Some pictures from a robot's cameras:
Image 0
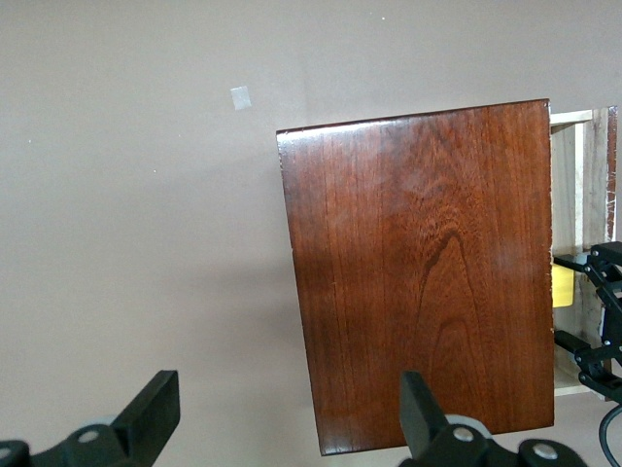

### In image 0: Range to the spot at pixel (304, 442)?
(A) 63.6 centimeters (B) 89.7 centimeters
(A)

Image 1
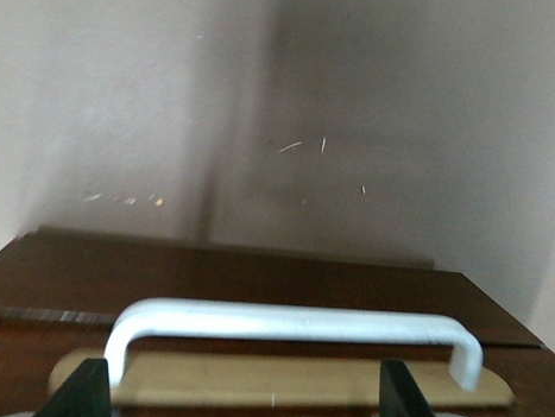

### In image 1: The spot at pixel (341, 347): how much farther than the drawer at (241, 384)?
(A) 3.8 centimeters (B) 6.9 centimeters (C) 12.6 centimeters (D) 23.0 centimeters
(A)

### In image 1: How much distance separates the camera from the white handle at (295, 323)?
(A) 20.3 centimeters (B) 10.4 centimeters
(A)

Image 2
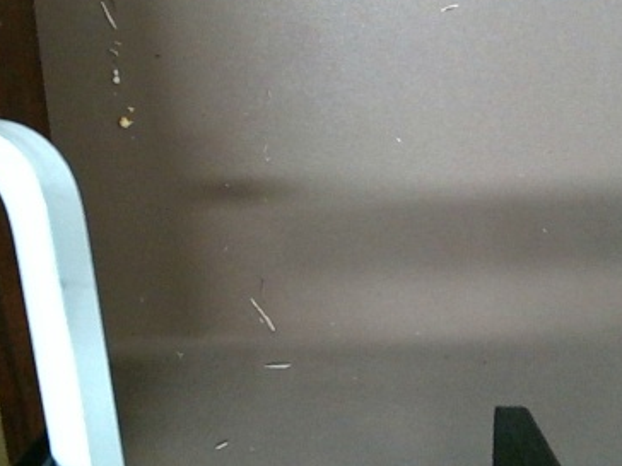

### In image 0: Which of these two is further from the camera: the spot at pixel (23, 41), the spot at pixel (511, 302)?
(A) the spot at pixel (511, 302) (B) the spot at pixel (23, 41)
(B)

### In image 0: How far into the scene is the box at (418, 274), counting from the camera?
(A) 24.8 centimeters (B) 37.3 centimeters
(B)

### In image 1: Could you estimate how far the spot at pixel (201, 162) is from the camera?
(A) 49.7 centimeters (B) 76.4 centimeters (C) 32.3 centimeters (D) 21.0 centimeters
(C)

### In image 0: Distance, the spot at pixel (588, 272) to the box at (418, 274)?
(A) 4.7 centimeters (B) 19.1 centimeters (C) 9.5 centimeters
(B)

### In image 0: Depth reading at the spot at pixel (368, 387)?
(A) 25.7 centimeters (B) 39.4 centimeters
(B)

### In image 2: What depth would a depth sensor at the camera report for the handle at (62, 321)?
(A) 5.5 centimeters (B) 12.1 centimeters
(B)

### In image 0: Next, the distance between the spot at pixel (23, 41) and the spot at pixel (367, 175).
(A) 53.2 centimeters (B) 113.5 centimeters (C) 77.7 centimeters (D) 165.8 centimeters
(A)

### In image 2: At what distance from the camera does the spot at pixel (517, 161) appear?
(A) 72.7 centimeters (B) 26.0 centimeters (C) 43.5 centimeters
(B)

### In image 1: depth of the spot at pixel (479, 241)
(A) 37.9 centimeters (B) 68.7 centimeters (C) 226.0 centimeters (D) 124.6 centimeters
(A)

